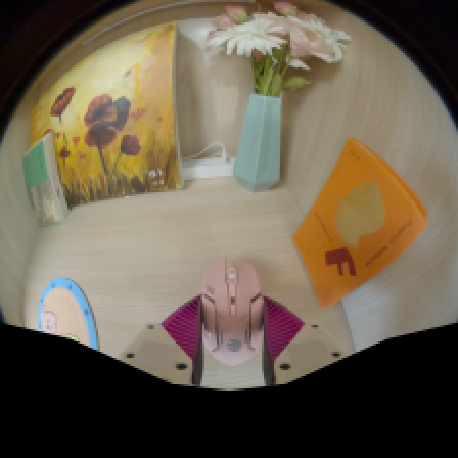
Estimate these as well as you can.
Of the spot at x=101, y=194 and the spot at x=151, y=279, the spot at x=151, y=279 is lower.
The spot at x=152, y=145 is 10.7 centimeters above the shelf.
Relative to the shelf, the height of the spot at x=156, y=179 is 3.7 centimeters.
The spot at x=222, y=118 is 12.0 centimeters above the shelf.
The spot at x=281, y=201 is 0.0 centimeters above the shelf.
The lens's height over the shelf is 23.6 centimeters.
